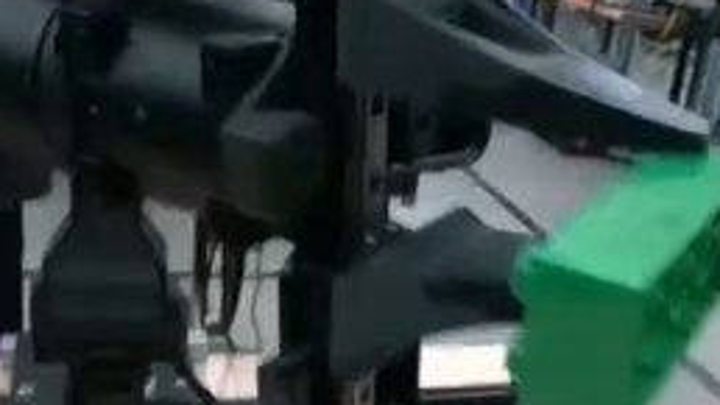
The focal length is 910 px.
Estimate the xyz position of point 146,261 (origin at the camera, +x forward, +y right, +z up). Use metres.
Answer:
(0.594, -0.126, -0.037)

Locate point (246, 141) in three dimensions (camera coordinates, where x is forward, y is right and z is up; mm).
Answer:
(211, -23, 13)

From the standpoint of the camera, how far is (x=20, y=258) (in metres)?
1.002

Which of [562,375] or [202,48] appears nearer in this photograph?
[562,375]

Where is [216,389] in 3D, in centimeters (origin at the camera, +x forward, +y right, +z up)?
(75.1, -11.1, -15.0)

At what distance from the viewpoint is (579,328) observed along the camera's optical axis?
140 millimetres

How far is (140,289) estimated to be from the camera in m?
0.592

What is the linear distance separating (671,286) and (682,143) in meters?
0.047

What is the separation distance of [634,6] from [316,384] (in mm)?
5527

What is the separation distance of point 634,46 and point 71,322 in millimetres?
5315

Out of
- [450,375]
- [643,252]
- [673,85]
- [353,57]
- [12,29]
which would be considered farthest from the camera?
[673,85]

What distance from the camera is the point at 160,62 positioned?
23.1 cm

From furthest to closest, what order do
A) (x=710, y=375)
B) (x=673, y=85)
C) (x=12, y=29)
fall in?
(x=673, y=85)
(x=710, y=375)
(x=12, y=29)

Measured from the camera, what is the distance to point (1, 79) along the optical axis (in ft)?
0.835

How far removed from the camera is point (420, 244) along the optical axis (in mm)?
228

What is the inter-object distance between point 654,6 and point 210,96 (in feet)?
17.660

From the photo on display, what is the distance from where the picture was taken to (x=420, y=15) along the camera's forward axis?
190 mm

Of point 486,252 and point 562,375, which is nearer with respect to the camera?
point 562,375

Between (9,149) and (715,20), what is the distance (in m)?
5.083

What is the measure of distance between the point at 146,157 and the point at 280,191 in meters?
0.039

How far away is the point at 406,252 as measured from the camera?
8.77 inches

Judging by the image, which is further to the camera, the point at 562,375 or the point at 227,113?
the point at 227,113

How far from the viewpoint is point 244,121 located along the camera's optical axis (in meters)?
0.214
